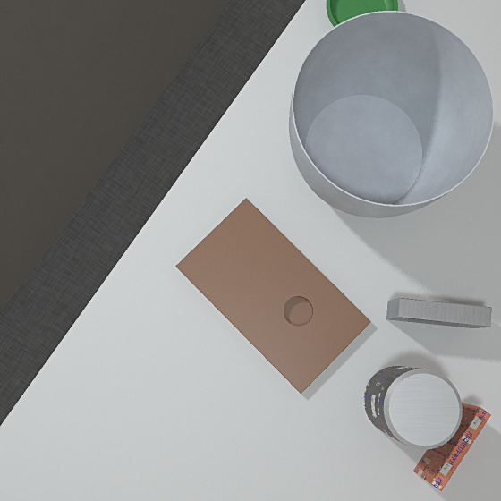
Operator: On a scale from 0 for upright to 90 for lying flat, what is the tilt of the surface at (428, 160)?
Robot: 24°
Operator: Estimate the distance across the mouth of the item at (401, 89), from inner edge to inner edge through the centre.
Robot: 18.5 centimeters
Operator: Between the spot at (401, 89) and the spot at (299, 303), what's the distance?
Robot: 26.6 centimeters
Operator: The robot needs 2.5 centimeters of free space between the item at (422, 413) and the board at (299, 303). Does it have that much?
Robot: yep
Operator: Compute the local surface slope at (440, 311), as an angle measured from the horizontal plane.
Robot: 0°
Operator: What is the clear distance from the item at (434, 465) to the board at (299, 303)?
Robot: 12.8 centimeters
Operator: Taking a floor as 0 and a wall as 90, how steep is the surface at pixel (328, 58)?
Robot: 84°
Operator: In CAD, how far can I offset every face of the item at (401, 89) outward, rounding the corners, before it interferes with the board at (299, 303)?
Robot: 5.8 centimeters
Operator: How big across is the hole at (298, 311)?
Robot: 3.3 centimeters
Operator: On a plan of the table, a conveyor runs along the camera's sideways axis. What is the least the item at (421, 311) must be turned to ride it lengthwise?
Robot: 6°
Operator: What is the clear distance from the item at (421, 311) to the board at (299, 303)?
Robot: 1.9 centimeters
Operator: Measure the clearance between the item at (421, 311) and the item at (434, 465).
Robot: 8.1 centimeters
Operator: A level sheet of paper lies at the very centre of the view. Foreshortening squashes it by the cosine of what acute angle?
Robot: 8°
